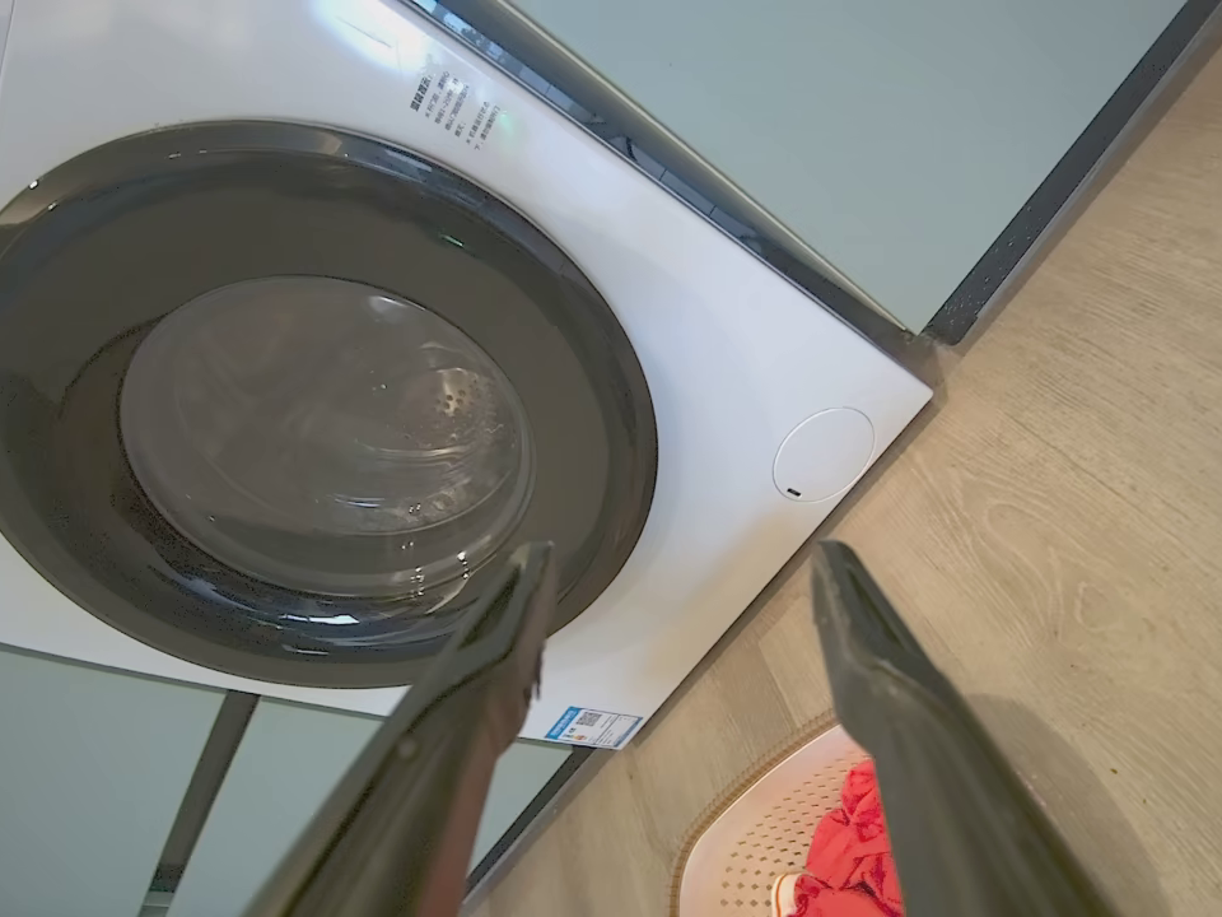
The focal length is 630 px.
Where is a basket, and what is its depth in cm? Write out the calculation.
Pixel: (755, 841)
Edge pixels: (731, 802), (807, 848)
Apparent span = √((807 − 731)² + (848 − 802)²) = 89 px
Physical span ≈ 7.6 cm
Distance = focal length × physical span / apparent span = 630 × 7.6 / 89 = 53.8 cm
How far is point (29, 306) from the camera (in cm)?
38.2
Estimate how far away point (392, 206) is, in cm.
39.7
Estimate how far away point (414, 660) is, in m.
0.603
